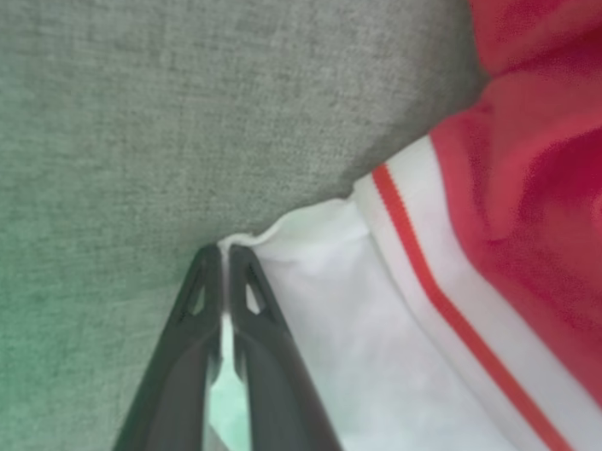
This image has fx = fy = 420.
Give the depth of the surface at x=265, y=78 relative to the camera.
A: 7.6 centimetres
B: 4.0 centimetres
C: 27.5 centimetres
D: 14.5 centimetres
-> A
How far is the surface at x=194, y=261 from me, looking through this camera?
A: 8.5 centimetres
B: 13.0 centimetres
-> A
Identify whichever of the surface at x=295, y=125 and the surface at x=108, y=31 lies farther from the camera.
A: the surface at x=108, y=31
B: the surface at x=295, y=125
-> B
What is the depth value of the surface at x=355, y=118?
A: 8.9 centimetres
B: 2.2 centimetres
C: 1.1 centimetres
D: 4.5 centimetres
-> A
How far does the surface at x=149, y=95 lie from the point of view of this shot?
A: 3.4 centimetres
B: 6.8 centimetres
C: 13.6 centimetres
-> B
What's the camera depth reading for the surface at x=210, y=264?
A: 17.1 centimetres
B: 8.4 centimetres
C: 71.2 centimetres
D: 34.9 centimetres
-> B
